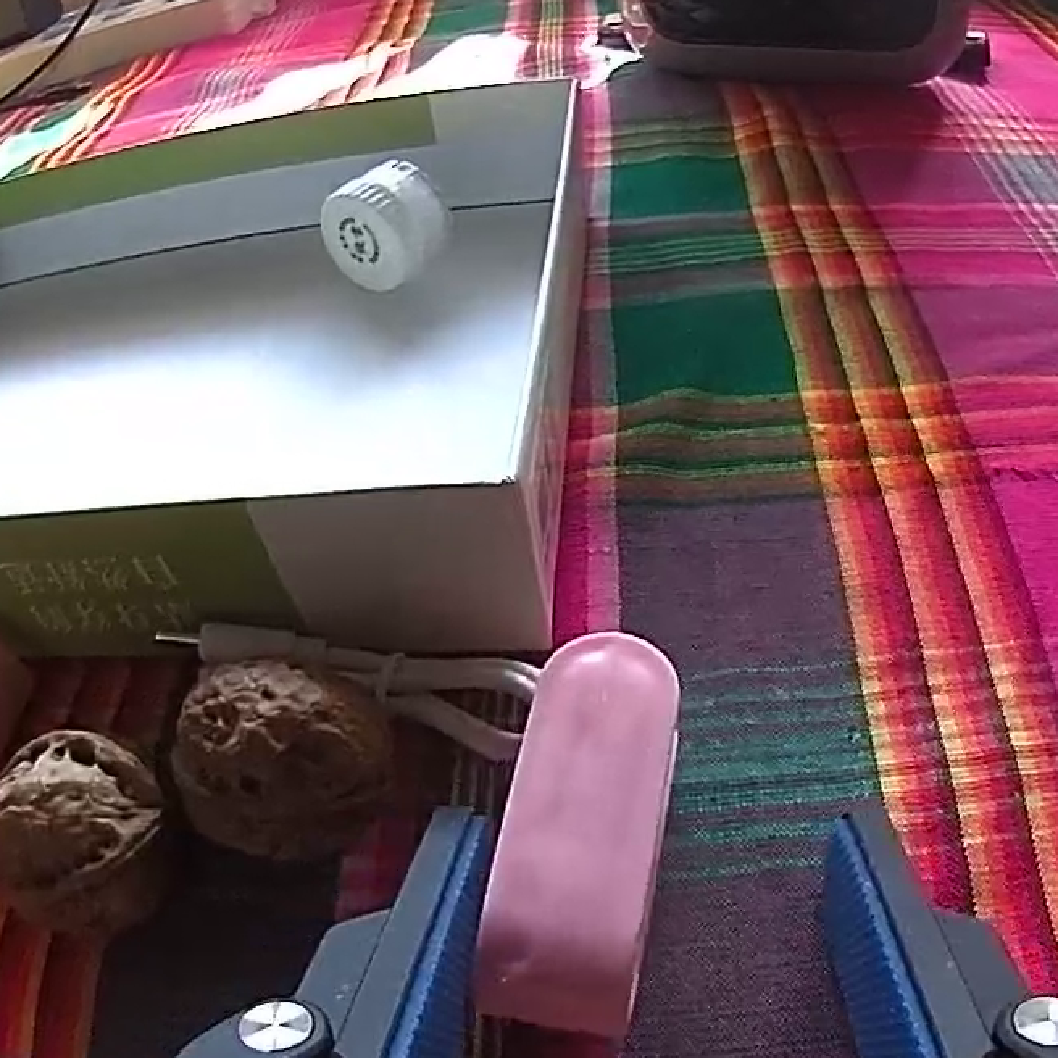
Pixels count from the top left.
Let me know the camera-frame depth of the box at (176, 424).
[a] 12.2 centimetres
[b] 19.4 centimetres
[b] 19.4 centimetres
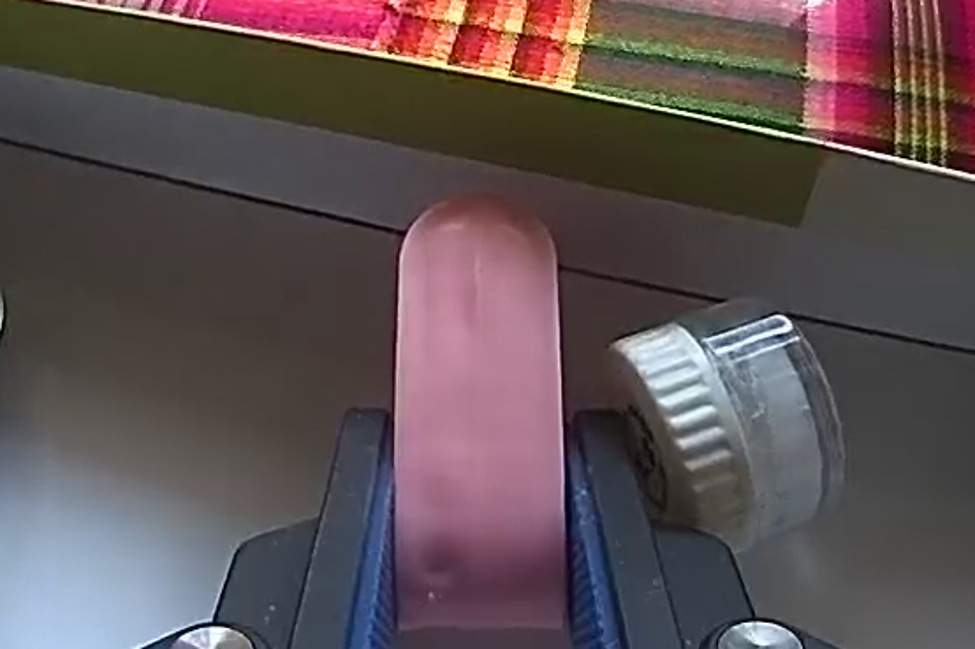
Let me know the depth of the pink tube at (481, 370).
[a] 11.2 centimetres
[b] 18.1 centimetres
[a] 11.2 centimetres
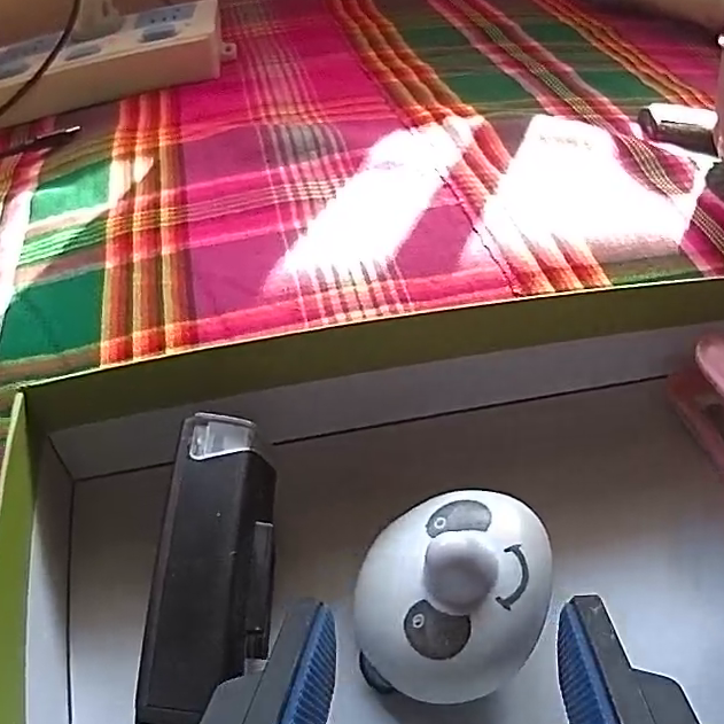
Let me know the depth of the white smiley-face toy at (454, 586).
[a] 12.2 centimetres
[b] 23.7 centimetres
[a] 12.2 centimetres
